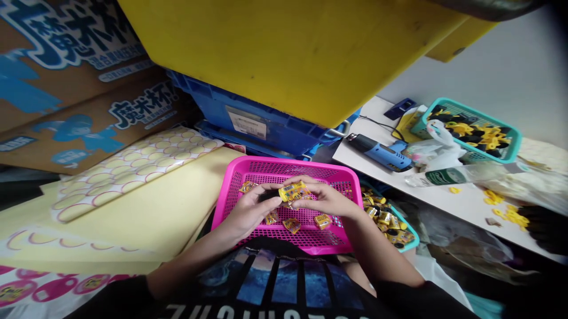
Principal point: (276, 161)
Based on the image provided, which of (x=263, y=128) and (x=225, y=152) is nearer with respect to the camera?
(x=263, y=128)

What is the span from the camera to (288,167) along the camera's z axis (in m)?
0.39

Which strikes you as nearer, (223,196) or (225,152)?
(223,196)

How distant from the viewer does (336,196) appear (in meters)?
0.24

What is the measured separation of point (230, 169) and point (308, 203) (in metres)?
0.20

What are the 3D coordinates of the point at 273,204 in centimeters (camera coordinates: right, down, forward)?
(-0.4, 9.0, 22.0)

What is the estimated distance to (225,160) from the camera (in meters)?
0.43

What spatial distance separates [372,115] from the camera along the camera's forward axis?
655mm

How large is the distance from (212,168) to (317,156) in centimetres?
57.1

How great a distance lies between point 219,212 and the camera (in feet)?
0.93

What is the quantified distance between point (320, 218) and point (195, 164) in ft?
1.36

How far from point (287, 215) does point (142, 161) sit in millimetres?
466

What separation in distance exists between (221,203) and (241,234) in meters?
0.10

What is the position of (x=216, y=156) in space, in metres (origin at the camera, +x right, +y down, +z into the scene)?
(-0.184, -0.017, 0.431)

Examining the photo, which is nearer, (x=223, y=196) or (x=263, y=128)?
(x=223, y=196)

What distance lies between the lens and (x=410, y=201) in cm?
67.8

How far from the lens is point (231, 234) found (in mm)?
211

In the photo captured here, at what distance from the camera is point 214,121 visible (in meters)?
0.44

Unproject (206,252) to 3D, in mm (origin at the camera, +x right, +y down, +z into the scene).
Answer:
(-103, 181, 207)

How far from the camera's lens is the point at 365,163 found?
52.1 centimetres

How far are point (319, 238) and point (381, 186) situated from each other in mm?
494

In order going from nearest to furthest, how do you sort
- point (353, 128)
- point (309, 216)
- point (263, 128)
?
point (263, 128)
point (309, 216)
point (353, 128)

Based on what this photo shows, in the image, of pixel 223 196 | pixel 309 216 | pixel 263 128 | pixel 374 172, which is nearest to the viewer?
pixel 223 196
